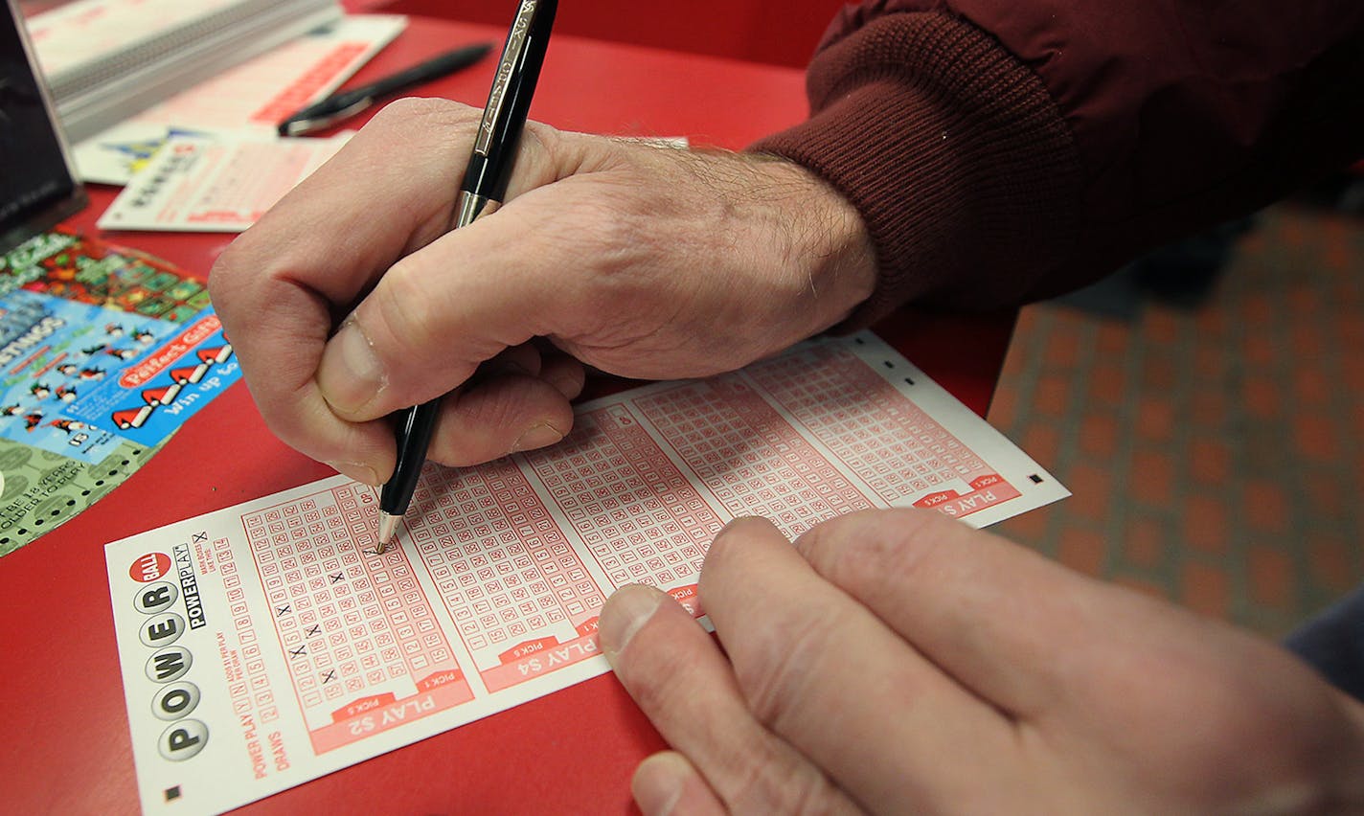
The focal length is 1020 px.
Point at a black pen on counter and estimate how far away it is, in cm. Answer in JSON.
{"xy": [379, 92], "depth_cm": 50.3}
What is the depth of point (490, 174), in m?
0.276
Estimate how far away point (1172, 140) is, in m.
0.332
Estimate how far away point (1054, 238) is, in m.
0.343
